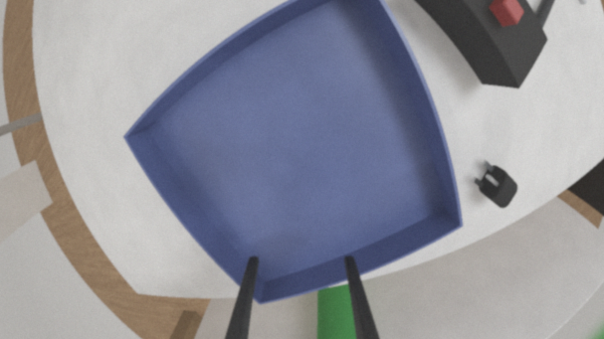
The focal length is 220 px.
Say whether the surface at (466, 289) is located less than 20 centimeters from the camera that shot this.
no
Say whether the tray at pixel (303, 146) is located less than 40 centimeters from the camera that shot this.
yes
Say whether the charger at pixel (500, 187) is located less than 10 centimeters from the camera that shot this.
no
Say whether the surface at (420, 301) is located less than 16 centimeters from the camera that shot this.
no
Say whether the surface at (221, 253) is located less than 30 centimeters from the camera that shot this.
yes
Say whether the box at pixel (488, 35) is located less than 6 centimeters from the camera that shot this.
no
